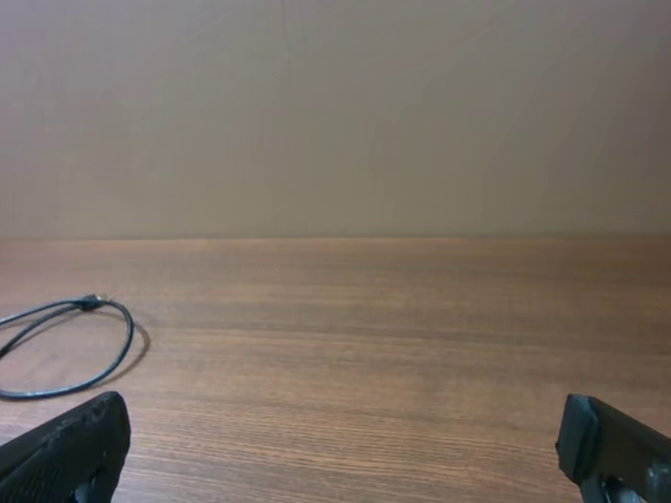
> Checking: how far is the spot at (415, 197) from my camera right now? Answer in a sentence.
The picture puts the spot at (415, 197) at a depth of 24.2 in.
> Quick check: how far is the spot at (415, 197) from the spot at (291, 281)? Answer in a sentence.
The 3D distance between the spot at (415, 197) and the spot at (291, 281) comes to 8.1 in.
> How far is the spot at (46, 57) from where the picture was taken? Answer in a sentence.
From the lens, the spot at (46, 57) is about 25.1 in away.
